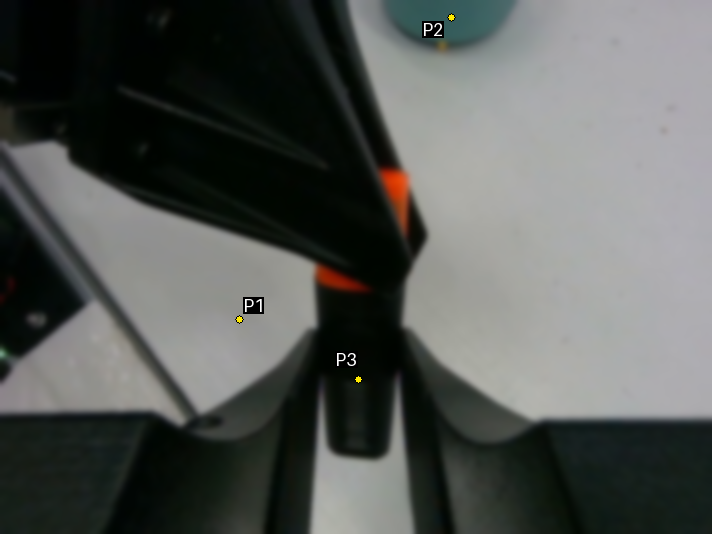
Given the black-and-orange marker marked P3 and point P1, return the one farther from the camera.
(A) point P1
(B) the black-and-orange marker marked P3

(A)

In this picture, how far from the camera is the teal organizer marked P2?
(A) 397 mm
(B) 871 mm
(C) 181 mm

(A)

